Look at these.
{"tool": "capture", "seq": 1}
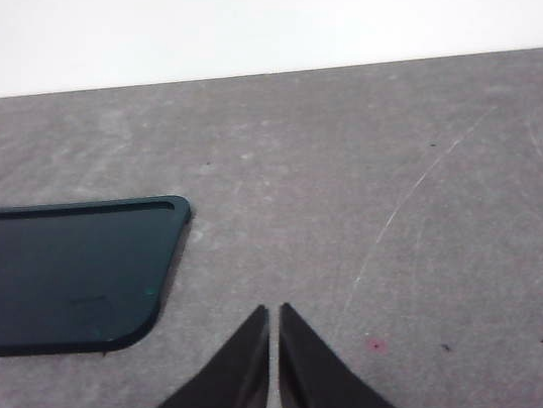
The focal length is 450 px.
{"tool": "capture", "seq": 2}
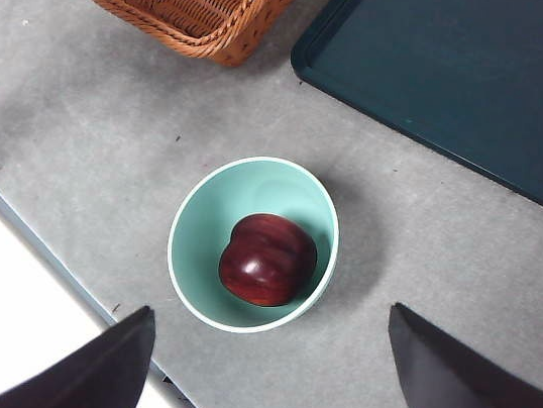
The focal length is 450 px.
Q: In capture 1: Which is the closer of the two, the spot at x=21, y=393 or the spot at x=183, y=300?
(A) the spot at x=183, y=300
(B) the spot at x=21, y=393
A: (B)
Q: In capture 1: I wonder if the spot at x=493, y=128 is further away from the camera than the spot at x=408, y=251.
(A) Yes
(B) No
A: (A)
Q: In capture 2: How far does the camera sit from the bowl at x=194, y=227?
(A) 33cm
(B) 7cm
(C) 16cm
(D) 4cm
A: (A)
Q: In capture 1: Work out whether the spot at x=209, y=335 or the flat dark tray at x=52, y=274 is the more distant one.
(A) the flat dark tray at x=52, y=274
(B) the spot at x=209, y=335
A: (A)
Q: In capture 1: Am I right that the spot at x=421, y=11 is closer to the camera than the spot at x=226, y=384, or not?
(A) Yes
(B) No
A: (B)
